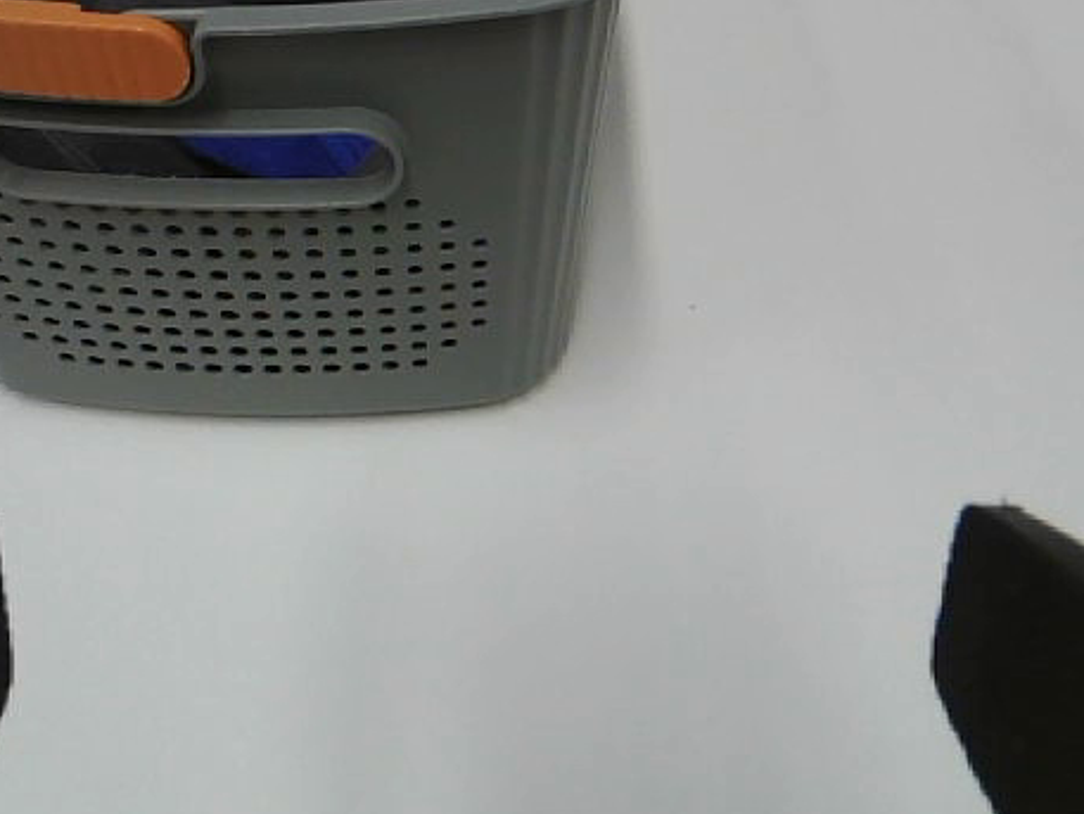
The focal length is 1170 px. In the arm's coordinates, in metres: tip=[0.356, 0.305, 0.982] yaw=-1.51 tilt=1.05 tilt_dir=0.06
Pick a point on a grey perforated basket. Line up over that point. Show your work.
Grey perforated basket: pixel (269, 240)
Spot straight below the gripper: below the picture
Offset right in the picture ~ -0.058 m
Offset up in the picture ~ 0.184 m
Picture right, in the arm's axes = (cos(yaw), sin(yaw)) = (cos(-1.51), sin(-1.51)) = (0.061, -0.998)
Picture up, in the arm's axes = (-sin(yaw), cos(yaw)) = (0.998, 0.061)
Move = offset right * picture right + offset up * picture up = -0.058 * (0.061, -0.998) + 0.184 * (0.998, 0.061) = (0.180, 0.069) m
Goal = tip + move = (0.356, 0.305) + (0.180, 0.069) = (0.536, 0.374) m
Length of the move = sqrt(0.180**2 + 0.069**2) = 0.193 m
Lined up before moving (within 0.02 m)? 0.193 >= 0.02, so no
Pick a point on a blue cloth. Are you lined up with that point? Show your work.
Blue cloth: pixel (278, 155)
Spot straight below the gripper: below the picture
Offset right in the picture ~ -0.057 m
Offset up in the picture ~ 0.207 m
Picture right, in the arm's axes = (cos(yaw), sin(yaw)) = (cos(-1.51), sin(-1.51)) = (0.061, -0.998)
Picture up, in the arm's axes = (-sin(yaw), cos(yaw)) = (0.998, 0.061)
Move = offset right * picture right + offset up * picture up = -0.057 * (0.061, -0.998) + 0.207 * (0.998, 0.061) = (0.203, 0.070) m
Goal = tip + move = (0.356, 0.305) + (0.203, 0.070) = (0.559, 0.375) m
Length of the move = sqrt(0.203**2 + 0.070**2) = 0.215 m
Lined up (within 0.02 m)? 0.215 >= 0.02, so no
